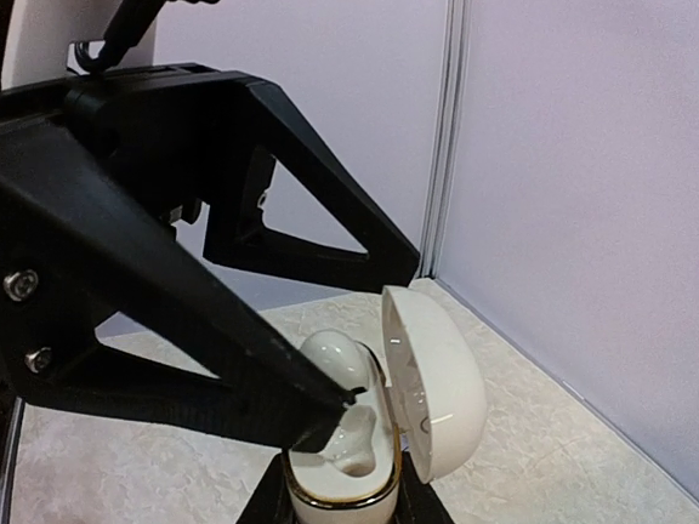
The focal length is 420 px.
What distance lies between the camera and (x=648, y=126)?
384mm

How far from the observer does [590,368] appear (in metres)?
0.51

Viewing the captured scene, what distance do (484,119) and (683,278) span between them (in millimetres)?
402

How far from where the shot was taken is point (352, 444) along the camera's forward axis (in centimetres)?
7.5

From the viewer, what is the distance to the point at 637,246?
0.43m

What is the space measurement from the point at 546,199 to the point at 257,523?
59.1cm

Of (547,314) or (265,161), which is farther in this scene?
(547,314)

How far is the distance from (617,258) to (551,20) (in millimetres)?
342

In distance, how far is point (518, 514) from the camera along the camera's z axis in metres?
0.35

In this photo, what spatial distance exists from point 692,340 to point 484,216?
0.40 m

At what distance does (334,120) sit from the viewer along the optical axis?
634 mm

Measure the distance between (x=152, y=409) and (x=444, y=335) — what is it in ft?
0.20

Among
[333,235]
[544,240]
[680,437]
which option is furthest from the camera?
[333,235]

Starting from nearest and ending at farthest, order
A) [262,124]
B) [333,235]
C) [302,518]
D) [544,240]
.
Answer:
[302,518], [262,124], [544,240], [333,235]

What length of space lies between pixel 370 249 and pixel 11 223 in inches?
3.64

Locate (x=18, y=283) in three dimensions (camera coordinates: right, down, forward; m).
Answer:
(-0.061, 0.004, 0.060)

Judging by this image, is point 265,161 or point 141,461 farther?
point 141,461

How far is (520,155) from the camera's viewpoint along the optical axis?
0.58 meters

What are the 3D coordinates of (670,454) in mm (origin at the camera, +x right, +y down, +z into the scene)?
(414, 247, 382)

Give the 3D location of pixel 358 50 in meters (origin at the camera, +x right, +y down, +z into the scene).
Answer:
(0.016, -0.334, 0.596)

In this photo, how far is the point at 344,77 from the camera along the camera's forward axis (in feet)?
1.99

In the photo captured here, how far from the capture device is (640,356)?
0.43 m

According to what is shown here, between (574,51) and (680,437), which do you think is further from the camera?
(574,51)
